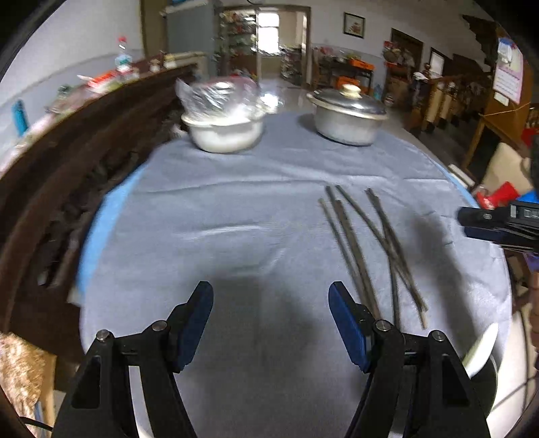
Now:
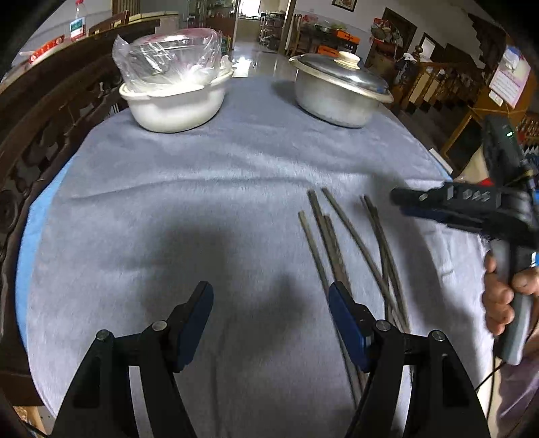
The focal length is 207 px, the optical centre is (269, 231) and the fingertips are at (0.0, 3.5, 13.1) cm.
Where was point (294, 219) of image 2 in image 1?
[316, 203]
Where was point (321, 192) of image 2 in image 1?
[335, 187]
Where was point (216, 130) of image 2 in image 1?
[258, 152]
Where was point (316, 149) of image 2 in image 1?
[331, 161]
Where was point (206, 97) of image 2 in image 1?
[251, 128]
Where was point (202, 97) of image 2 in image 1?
[248, 127]
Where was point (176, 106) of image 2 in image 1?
[229, 133]
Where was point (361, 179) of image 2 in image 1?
[366, 179]
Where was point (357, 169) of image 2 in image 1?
[363, 173]
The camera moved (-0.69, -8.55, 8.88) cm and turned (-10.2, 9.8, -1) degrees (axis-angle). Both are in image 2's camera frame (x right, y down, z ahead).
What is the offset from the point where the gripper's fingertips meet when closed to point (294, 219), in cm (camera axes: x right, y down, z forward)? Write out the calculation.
Same point in image 1: (316, 203)
Lens distortion: small
With the camera's turn undone = (316, 203) rotated by (10.2, -9.8, 1) degrees = (282, 166)
Disparity in y = 166 - 219 = -53 px
Pixels from centre = 166 - 231 = -65 px
Depth = (focal length · move down - pixels from centre · move ahead) / disparity = (207 · (-8.55) - (-65) · 8.88) / (-53) = (-1769.85 - (-577.2)) / (-53) = -1192.65 / (-53) = 22.5 cm
Right of the camera = (x - centre x) · depth / focal length = (294 - 269) · 22.5 / 207 = 2.7 cm
Down from the camera = (y - centre y) · depth / focal length = (219 - 231) · 22.5 / 207 = -1.3 cm
From the fingertips = (right, down, depth) - fingertips = (2.7, -1.3, 22.5) - (0.0, 3.5, 13.1) = (2.7, -4.8, 9.4) cm
Would closing now pinch that exact spot? no
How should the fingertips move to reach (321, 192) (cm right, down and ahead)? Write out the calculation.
Same point in image 1: (335, 187)
Lens distortion: small
With the camera's turn undone = (335, 187) rotated by (10.2, -9.8, 1) degrees = (301, 150)
Disparity in y = 150 - 192 = -42 px
Pixels from centre = 150 - 231 = -81 px
Depth = (focal length · move down - pixels from centre · move ahead) / disparity = (207 · (-8.55) - (-81) · 8.88) / (-42) = (-1769.85 - (-719.28)) / (-42) = -1050.57 / (-42) = 25.0 cm
Right of the camera ≈ 6.6 cm
Down from the camera ≈ -4.8 cm
From the fingertips = (right, down, depth) - fingertips = (6.6, -4.8, 25.0) - (0.0, 3.5, 13.1) = (6.6, -8.3, 11.9) cm
Would closing now pinch that exact spot? no
